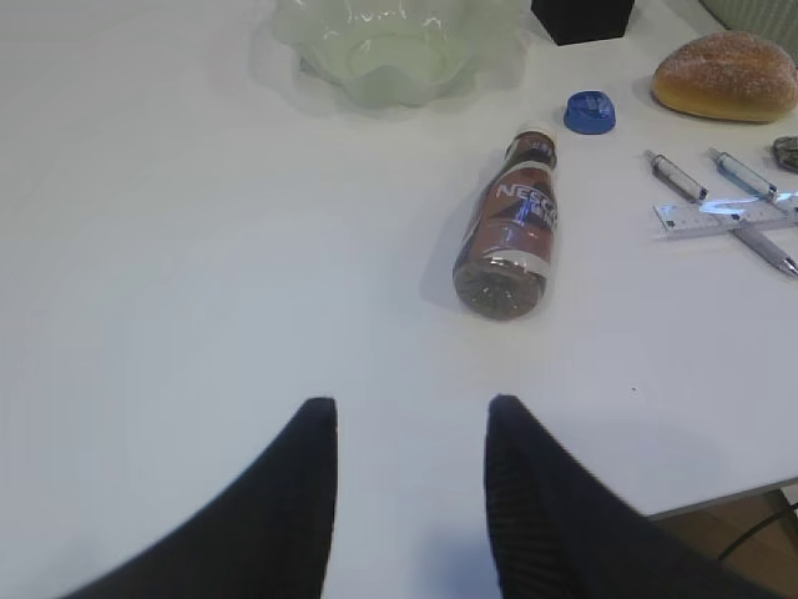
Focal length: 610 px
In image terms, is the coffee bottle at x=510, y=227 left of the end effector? no
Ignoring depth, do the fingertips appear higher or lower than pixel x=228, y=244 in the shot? lower
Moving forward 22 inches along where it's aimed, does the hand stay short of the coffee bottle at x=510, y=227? no
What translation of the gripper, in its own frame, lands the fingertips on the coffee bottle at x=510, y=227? 2.5 inches to the right, 1.3 inches down, 10.3 inches forward
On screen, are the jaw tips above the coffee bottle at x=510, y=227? no
